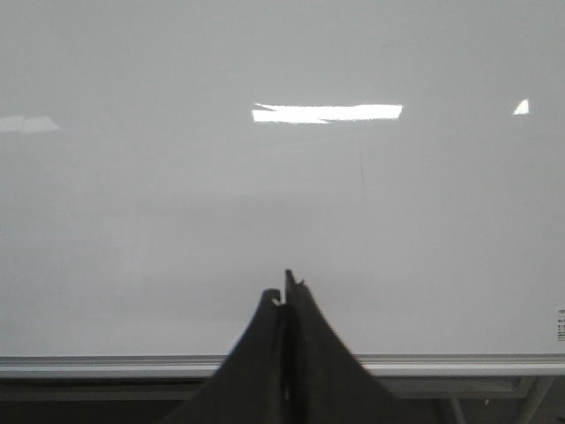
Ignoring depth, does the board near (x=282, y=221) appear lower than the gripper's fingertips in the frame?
no

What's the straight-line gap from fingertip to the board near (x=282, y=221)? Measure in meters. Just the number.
0.233

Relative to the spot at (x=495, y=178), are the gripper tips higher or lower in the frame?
lower

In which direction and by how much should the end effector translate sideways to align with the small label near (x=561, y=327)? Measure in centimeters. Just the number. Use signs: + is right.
22.5

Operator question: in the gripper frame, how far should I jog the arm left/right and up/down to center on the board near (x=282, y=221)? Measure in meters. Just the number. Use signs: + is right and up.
[-0.002, -0.066]

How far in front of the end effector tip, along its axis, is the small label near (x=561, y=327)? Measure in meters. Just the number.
0.203

